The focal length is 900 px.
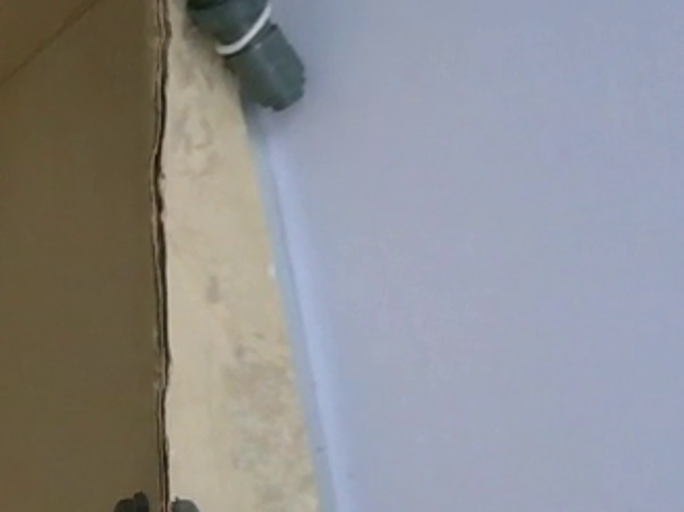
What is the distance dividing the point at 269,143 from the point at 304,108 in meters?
0.04

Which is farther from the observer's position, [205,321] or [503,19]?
[205,321]

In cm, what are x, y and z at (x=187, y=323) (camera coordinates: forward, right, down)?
(69.6, -12.3, 5.3)

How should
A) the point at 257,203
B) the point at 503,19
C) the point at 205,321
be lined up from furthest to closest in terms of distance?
the point at 257,203 → the point at 205,321 → the point at 503,19

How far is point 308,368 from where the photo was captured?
79.3cm

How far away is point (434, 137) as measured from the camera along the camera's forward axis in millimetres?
706

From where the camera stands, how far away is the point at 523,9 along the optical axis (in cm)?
65.1

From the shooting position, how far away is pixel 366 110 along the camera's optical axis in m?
0.74

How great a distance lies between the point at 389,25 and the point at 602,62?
0.17 meters

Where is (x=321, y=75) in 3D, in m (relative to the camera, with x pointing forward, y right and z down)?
(0.763, -0.021, -0.150)

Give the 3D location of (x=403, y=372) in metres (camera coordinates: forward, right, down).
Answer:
(0.751, 0.047, 0.096)

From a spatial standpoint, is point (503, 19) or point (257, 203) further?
point (257, 203)

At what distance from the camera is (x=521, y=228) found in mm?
673

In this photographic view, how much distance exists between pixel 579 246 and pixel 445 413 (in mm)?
174

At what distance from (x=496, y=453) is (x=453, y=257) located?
0.503ft

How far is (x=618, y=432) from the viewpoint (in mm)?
647

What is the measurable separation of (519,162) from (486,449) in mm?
219

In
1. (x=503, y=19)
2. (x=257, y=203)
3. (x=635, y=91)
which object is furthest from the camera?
(x=257, y=203)

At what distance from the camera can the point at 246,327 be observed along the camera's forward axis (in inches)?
29.28

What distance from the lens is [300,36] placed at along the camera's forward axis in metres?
0.77

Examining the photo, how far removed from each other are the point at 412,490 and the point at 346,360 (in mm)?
121

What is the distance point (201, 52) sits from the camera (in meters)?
0.74

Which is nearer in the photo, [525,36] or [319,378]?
[525,36]
